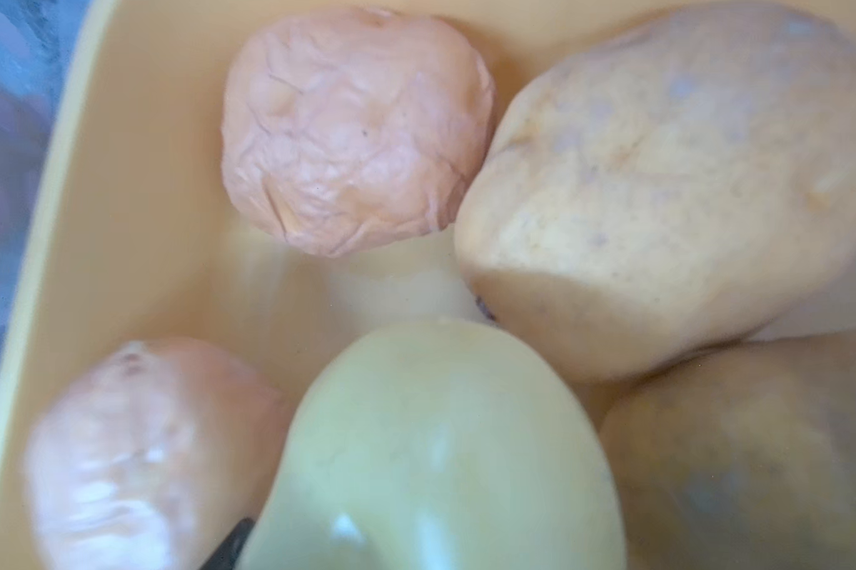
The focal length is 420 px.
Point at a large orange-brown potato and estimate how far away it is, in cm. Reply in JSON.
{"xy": [361, 92], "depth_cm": 10.3}
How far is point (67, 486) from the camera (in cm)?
9.9
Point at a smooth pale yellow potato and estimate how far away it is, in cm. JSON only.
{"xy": [681, 189], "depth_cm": 7.4}
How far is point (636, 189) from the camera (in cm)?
7.5
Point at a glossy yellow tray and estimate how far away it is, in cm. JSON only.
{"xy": [173, 27], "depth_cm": 11.3}
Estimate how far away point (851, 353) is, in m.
0.076
